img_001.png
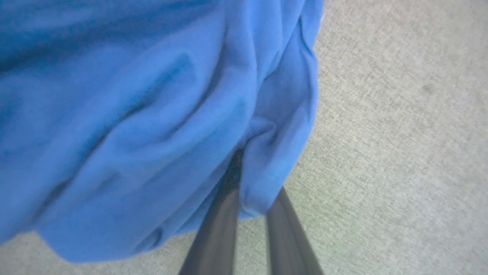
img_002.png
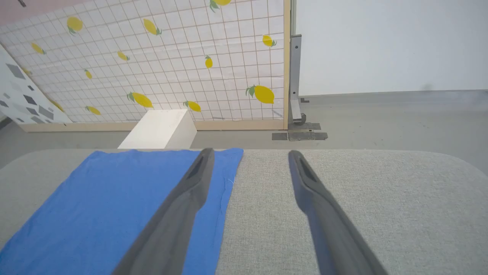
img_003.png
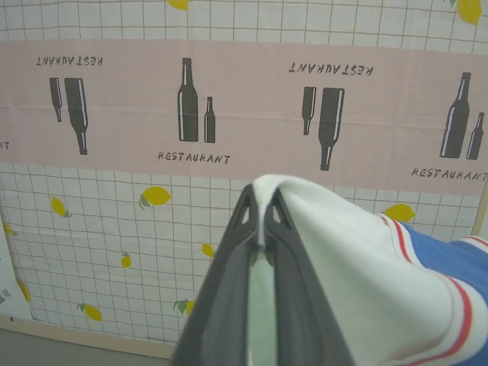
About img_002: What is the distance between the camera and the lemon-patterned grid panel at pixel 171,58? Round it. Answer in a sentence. Seen from the camera, the lemon-patterned grid panel at pixel 171,58 lies at a depth of 74 centimetres.
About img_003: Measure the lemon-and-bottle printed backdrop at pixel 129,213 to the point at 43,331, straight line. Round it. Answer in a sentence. Measured point to point, the lemon-and-bottle printed backdrop at pixel 129,213 and the point at 43,331 are 59 centimetres apart.
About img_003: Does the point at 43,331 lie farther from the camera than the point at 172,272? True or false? true
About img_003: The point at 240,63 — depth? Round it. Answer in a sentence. From the lens, the point at 240,63 is about 52 centimetres away.
